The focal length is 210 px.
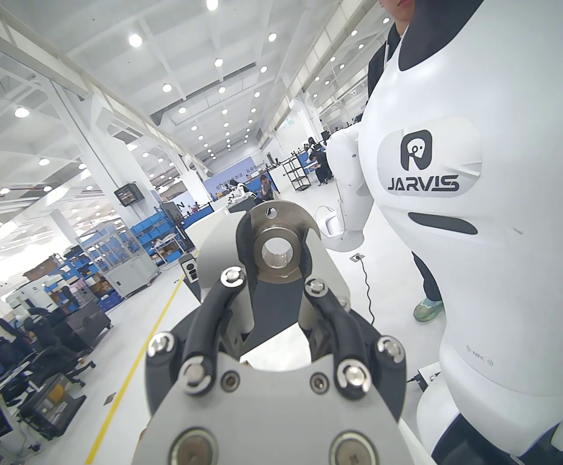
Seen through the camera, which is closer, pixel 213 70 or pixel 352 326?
pixel 352 326

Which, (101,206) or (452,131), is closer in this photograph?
(452,131)

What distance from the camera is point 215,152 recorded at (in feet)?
25.261

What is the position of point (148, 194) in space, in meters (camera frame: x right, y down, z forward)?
(-3.434, -1.105, 5.638)

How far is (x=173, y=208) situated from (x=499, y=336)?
7.034 metres

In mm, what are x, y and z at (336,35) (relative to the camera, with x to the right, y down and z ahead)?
(1722, -5550, 5520)

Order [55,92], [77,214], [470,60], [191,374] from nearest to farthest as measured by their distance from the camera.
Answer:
1. [191,374]
2. [470,60]
3. [55,92]
4. [77,214]

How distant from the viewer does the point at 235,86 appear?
687.1 cm

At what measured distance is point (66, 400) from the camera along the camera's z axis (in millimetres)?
2109

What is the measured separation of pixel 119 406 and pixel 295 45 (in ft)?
28.363

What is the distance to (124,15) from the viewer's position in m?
3.342

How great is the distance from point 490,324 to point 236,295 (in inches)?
12.15

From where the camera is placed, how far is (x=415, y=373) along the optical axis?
3.411ft

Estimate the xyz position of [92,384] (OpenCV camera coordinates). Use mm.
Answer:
(-2313, 1881, 2458)

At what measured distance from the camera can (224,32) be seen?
4643 millimetres

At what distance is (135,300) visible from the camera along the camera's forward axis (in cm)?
491.9

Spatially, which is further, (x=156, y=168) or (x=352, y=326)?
(x=156, y=168)

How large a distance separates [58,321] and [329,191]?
18.287ft

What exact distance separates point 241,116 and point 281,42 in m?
2.567

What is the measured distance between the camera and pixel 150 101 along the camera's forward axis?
579.8cm

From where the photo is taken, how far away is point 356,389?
5.6 centimetres

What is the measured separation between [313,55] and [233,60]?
105.81 inches

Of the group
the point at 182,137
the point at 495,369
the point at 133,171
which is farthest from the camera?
the point at 182,137
